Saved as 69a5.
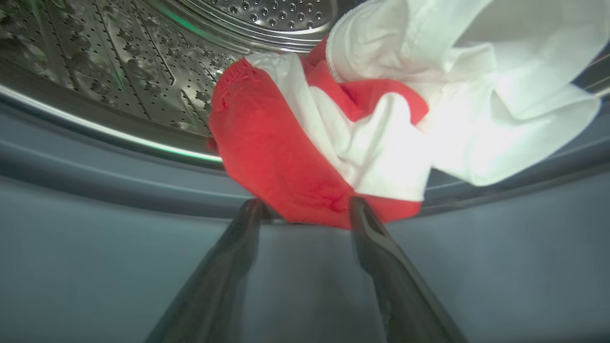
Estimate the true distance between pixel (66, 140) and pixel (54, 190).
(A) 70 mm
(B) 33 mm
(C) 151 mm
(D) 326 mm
B
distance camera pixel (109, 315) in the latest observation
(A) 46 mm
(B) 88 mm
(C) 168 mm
B
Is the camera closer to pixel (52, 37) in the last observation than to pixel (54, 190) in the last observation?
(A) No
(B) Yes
A
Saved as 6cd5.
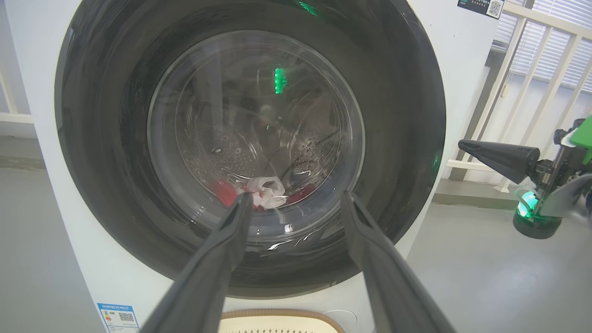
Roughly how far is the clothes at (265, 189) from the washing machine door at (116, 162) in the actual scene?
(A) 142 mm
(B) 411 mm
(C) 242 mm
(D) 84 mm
C
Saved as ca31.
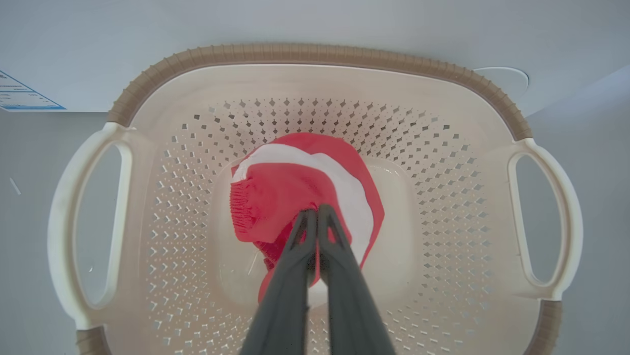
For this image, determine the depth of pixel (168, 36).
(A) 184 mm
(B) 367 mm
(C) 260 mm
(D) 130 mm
A
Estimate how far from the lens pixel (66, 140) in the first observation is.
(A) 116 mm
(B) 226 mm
A
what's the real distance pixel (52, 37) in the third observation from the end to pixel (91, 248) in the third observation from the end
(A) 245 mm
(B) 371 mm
A
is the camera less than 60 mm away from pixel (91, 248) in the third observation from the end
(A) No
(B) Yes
A
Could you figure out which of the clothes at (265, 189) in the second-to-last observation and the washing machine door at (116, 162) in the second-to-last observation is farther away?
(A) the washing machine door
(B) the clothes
B
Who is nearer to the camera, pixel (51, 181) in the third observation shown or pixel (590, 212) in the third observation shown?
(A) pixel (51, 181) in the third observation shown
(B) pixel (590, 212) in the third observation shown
A
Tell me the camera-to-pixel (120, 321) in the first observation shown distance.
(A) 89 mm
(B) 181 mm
A
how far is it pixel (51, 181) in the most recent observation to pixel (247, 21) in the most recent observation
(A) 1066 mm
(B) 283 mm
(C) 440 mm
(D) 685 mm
B
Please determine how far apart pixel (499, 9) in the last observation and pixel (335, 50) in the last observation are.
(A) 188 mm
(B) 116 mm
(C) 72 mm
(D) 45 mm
B
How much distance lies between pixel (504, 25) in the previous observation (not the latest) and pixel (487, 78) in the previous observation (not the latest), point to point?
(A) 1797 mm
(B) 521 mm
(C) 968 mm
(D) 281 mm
D
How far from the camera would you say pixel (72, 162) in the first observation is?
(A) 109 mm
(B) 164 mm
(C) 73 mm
A
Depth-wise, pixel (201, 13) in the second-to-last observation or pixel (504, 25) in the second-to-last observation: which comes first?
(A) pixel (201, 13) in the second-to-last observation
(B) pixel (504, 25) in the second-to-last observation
A
